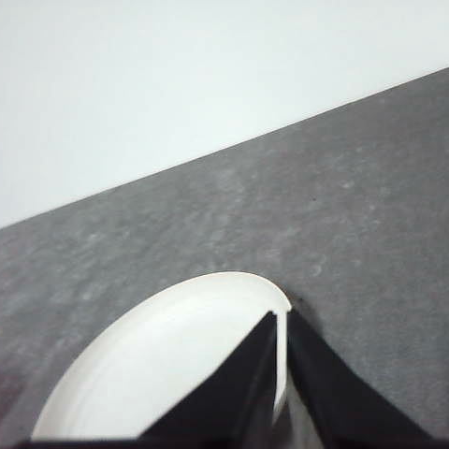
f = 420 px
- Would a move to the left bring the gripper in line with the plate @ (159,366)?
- yes
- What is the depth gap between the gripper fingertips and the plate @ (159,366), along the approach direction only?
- 16.3 centimeters
